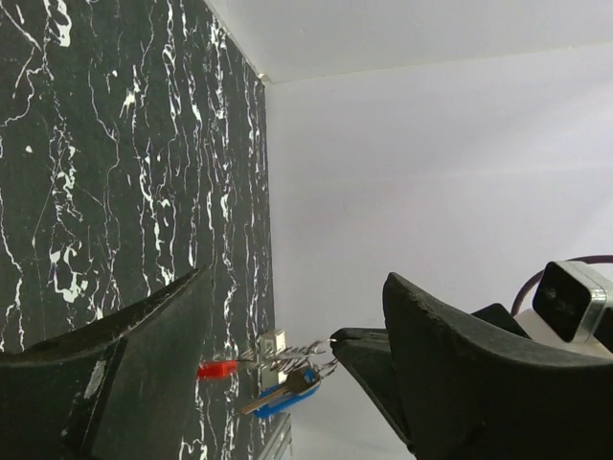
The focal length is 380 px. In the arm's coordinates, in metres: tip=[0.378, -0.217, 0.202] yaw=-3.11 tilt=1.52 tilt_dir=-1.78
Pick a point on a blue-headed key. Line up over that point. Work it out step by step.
Blue-headed key: at (303, 380)
Spot straight below the gripper: left of the image
Gap right in the image ≈ 0.098 m
Gap up in the image ≈ -0.029 m
Image right, in the arm's axes = (cos(yaw), sin(yaw)) = (cos(-3.11), sin(-3.11)) = (-1.000, -0.032)
Image up, in the arm's axes = (-sin(yaw), cos(yaw)) = (0.032, -1.000)
Move = gap right * image right + gap up * image up = 0.098 * (-1.000, -0.032) + (-0.029) * (0.032, -1.000) = (-0.099, 0.026) m
Goal = tip + move = (0.378, -0.217) + (-0.099, 0.026) = (0.279, -0.191) m
Length of the move = sqrt((-0.099)^2 + 0.026^2) = 0.102 m
Lined up to begin with (within 0.02 m)? 0.102 >= 0.02, so no
